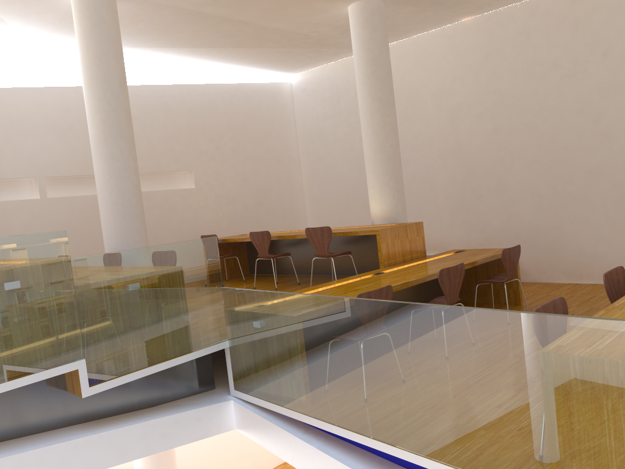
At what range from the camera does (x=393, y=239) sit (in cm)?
549

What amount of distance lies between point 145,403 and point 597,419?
286cm

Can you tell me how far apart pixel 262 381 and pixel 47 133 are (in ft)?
15.5

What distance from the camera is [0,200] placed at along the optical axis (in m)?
6.49

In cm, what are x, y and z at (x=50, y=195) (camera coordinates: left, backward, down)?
(333, -688, -50)

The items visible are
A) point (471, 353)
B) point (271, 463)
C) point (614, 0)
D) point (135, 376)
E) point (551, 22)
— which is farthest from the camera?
point (271, 463)

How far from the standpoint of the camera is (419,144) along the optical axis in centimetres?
786

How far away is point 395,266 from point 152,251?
101 inches

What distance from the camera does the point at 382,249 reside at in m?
5.35

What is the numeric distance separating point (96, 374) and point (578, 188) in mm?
5597

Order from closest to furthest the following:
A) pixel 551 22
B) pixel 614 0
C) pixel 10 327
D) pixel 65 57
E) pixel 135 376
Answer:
1. pixel 10 327
2. pixel 135 376
3. pixel 614 0
4. pixel 551 22
5. pixel 65 57

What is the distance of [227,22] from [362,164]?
3141mm

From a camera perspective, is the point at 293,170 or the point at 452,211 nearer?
the point at 452,211

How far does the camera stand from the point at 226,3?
5929 mm

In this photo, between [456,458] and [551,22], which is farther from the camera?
[551,22]

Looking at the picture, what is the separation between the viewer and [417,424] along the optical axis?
267 cm

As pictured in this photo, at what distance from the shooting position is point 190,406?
3.80 metres

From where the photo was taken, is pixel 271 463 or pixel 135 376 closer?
pixel 135 376

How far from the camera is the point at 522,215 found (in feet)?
22.6

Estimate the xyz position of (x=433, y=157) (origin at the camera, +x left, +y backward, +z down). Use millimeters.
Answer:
(-1726, -7710, -1100)

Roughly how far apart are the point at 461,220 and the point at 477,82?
185 cm

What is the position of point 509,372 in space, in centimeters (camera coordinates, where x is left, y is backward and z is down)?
(-82, -225, 57)

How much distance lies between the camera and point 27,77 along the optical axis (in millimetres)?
6663
